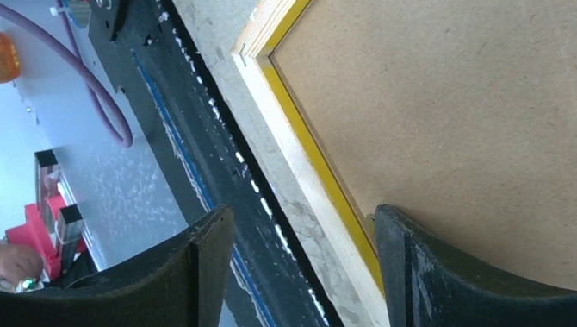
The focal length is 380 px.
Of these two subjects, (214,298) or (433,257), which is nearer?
(433,257)

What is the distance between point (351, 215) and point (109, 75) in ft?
0.96

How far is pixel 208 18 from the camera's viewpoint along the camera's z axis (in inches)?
8.80

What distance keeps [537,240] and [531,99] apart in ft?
0.14

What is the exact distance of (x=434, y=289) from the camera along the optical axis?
0.08m

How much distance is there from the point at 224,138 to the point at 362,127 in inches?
4.63

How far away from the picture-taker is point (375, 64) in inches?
5.31

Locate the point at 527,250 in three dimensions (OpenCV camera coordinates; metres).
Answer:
(0.075, 0.027, 0.113)

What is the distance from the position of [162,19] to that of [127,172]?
7.55 inches

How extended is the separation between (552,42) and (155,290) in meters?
0.11

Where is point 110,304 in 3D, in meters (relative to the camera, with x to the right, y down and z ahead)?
(-0.027, 0.022, 0.058)

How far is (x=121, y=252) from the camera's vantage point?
50.5 cm

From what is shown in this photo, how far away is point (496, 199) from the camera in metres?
0.12

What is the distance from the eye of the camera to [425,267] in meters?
0.08

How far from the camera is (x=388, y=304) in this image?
0.406ft

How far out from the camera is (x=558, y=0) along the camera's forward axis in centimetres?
9.0

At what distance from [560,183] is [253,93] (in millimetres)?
128

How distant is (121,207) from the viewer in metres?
0.45

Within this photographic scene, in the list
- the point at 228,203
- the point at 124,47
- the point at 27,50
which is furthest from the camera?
the point at 27,50

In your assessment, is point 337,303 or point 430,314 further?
point 337,303

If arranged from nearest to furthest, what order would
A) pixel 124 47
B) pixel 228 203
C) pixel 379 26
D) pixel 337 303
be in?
pixel 379 26
pixel 337 303
pixel 228 203
pixel 124 47

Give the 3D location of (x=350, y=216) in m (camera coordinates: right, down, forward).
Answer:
(0.027, 0.023, 0.161)

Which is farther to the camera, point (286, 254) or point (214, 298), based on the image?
point (286, 254)
